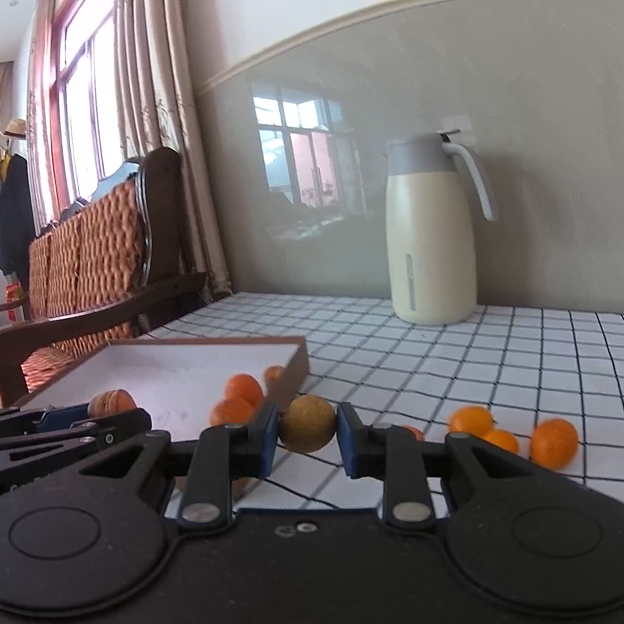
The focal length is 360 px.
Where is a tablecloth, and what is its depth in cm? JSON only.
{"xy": [508, 345], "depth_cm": 39.3}
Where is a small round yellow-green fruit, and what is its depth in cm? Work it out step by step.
Pixel: (308, 424)
Edge pixels: (307, 394), (307, 453)
Apparent size = 453 - 394 = 59 px
Physical size: about 2.2 cm
Depth = focal length * physical size / apparent size = 360 * 2.2 / 59 = 13.4 cm
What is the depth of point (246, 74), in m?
0.664
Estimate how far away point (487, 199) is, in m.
0.397
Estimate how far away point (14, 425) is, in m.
0.148
